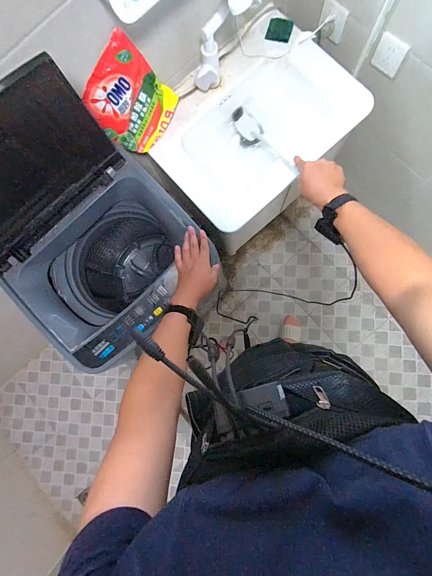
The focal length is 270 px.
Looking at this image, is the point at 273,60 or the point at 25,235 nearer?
the point at 25,235

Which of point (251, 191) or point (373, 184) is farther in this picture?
point (373, 184)

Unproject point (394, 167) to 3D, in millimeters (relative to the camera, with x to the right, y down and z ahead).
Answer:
(683, -461, 1052)

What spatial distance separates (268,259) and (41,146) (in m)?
1.287

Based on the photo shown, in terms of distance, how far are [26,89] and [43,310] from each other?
51.3 centimetres

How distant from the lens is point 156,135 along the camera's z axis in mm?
847

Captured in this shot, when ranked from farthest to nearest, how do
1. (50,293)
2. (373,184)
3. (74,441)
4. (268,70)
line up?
(74,441) → (373,184) → (268,70) → (50,293)

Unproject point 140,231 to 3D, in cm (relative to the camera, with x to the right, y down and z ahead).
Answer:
(-34.2, -25.6, 124.6)

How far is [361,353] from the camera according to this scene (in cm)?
158.0

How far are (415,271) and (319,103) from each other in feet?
2.386

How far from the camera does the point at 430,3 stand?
686 millimetres

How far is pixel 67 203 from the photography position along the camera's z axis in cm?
72.9

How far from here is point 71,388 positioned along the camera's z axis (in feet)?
5.626

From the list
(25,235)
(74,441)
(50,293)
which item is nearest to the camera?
(25,235)

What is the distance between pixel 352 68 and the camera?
921mm

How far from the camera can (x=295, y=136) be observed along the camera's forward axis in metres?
0.903

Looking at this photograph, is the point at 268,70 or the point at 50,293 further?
the point at 268,70

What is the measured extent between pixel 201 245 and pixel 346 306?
1211 mm

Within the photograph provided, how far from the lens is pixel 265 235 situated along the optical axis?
1680 mm

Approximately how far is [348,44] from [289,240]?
0.938m

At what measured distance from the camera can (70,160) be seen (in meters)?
0.648

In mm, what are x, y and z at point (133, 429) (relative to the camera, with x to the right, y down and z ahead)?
(-110, 188, 365)

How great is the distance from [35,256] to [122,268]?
0.491 meters
